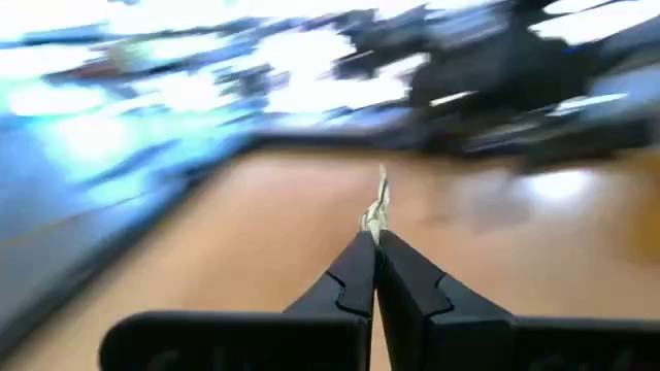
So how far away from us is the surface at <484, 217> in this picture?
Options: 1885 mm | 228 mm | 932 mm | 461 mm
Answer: 461 mm
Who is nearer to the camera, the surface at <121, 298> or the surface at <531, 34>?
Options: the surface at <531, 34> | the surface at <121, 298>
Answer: the surface at <531, 34>
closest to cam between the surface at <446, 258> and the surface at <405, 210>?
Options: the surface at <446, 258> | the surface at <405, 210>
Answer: the surface at <446, 258>
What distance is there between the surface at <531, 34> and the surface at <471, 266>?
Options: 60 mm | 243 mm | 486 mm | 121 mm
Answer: 243 mm
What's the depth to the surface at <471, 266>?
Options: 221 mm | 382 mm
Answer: 382 mm
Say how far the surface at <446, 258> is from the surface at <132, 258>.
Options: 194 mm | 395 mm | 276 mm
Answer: 395 mm
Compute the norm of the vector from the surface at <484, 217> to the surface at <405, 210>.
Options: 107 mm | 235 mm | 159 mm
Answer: 107 mm
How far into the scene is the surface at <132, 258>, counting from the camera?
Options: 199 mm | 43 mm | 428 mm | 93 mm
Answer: 428 mm
